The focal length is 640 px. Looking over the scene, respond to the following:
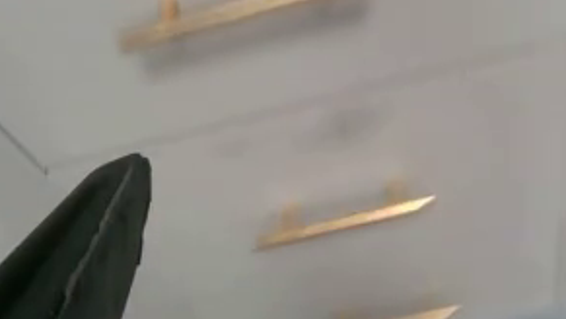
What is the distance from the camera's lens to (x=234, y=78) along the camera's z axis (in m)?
0.39

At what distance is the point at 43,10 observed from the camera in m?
0.34

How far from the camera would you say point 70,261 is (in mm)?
96

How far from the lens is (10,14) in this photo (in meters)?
0.34

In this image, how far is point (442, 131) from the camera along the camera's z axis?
44.1cm

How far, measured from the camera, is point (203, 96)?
39.9 centimetres

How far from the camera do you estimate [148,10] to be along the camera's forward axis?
34.7 cm
